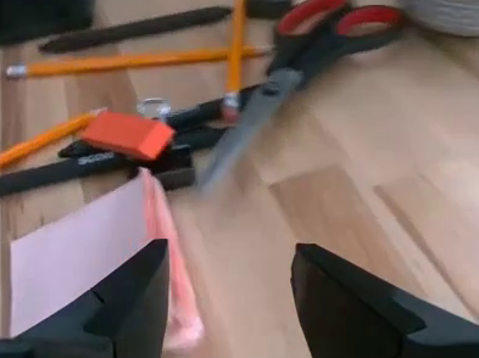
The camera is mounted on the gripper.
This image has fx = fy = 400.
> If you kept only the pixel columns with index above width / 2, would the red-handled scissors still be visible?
yes
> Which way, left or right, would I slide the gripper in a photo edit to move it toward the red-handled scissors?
right
